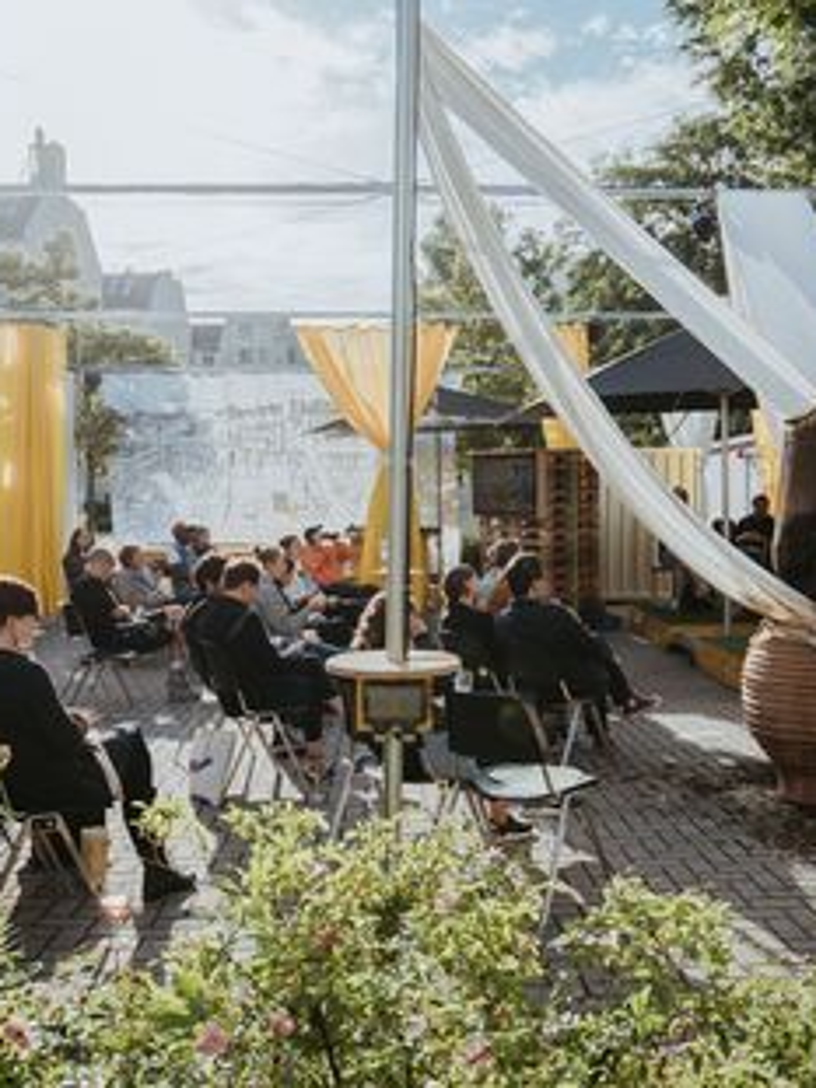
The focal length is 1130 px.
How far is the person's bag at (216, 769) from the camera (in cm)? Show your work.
Edge pixels: (223, 721), (204, 805)
True span ≈ 41.9 cm
Span in the image = sqrt((223 - 204)^2 + (805 - 721)^2) = 86 px
Depth = focal length * true span / span in the image = 1130 * 41.9 / 86 = 550.5 cm
